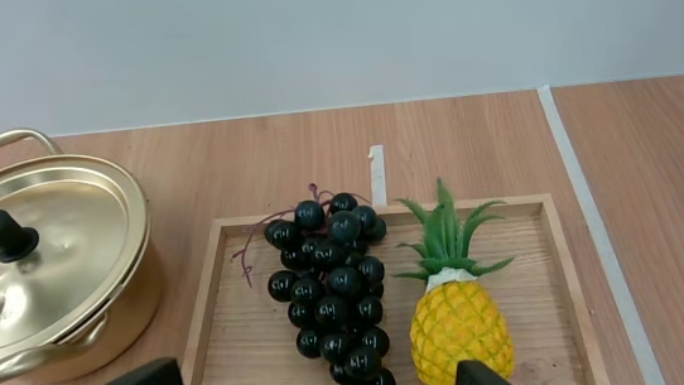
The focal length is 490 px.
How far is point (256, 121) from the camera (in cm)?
48.3
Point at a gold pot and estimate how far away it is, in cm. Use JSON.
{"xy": [63, 272], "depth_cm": 30.6}
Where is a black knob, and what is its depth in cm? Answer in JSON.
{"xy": [13, 240], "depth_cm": 30.4}
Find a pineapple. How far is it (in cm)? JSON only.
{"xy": [459, 325], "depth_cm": 26.8}
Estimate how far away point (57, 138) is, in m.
0.499
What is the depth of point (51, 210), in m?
0.337
